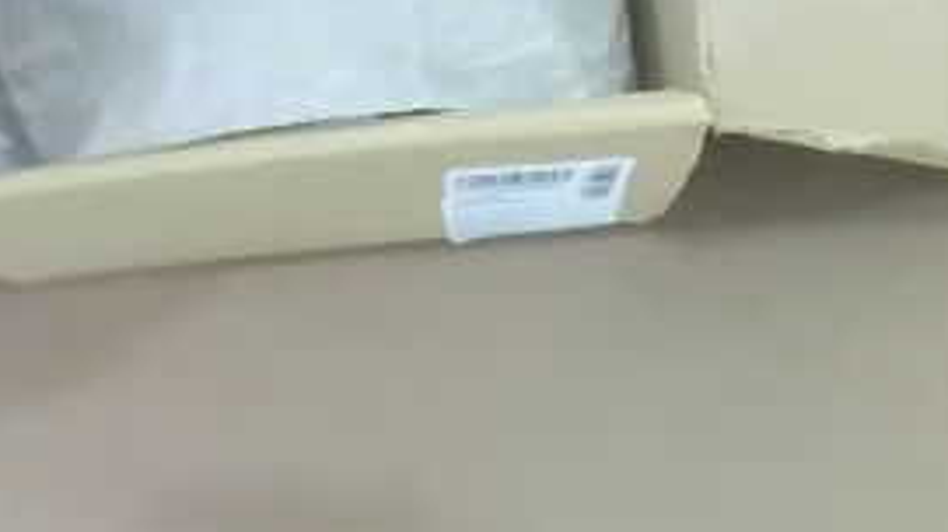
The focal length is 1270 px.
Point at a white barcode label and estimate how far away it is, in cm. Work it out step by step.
Location: (505, 201)
Opposite edges: (442, 208), (623, 191)
Apparent size = sqrt((623 - 442)**2 + (208 - 191)**2) = 182 px
Physical size ~ 5.1 cm
Depth = focal length * physical size / apparent size = 1270 * 5.1 / 182 = 35.6 cm
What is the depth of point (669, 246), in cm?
42.3
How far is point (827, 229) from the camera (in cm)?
43.1
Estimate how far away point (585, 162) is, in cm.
31.8
